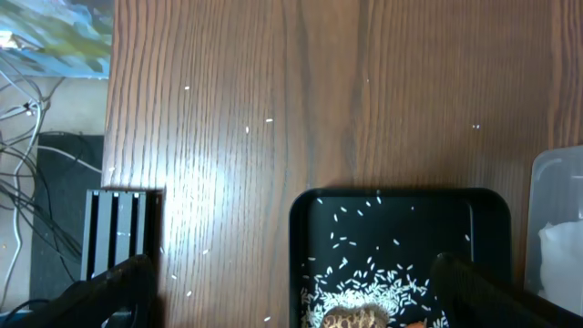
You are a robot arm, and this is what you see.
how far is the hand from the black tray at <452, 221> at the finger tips roughly 246 mm
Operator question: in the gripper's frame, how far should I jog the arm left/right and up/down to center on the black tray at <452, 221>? right: 154 mm and down: 103 mm
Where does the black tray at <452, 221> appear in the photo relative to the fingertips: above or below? above
